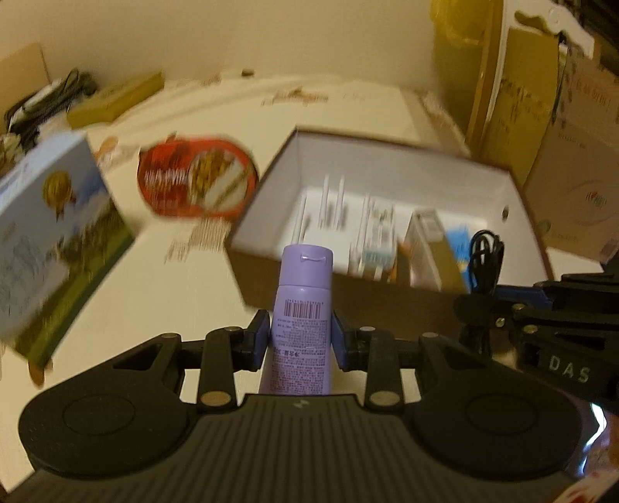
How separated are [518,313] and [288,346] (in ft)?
0.392

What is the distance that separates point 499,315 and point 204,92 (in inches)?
40.97

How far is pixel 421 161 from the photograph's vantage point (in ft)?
1.266

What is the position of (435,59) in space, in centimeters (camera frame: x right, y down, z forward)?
(46.6, -64.7, 76.6)

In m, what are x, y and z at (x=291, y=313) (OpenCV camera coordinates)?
(-0.005, 0.033, 0.138)

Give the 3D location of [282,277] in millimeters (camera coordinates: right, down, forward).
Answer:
(-9, 16, 150)

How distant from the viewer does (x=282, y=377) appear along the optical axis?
12.7cm

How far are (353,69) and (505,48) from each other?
57.3 centimetres

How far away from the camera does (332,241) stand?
16.23 inches

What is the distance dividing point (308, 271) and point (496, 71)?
0.689 meters

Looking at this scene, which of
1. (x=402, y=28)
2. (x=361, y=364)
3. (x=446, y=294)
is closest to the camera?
(x=361, y=364)

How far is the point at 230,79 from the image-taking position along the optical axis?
0.937m

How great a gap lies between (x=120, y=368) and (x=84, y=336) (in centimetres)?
35.3

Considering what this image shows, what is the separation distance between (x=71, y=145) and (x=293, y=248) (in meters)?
0.331

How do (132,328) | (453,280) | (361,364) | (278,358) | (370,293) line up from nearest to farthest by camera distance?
1. (361,364)
2. (278,358)
3. (370,293)
4. (453,280)
5. (132,328)

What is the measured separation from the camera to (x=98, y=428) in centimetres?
4.1

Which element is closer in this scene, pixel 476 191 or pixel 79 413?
pixel 79 413

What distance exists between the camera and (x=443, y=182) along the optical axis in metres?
0.398

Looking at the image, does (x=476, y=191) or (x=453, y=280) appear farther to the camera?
(x=476, y=191)

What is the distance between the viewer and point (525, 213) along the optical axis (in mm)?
292

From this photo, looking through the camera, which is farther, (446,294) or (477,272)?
(446,294)

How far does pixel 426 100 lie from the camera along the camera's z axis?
2.569ft

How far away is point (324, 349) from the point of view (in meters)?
0.134
